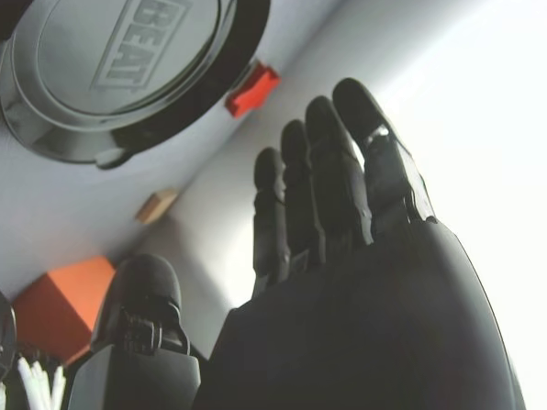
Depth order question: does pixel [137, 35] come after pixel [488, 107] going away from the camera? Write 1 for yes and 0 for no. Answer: 0
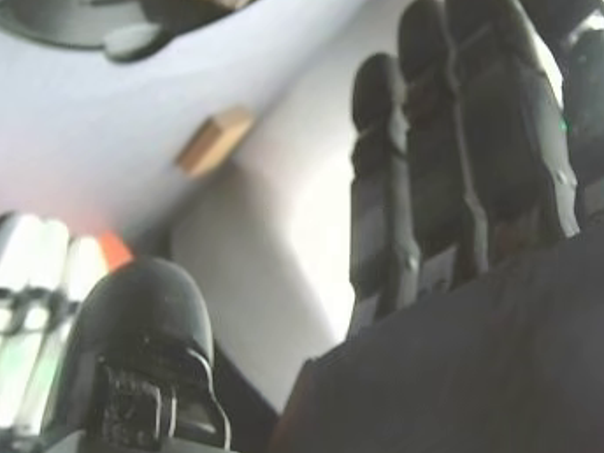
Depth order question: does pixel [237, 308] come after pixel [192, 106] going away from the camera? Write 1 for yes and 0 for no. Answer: 1
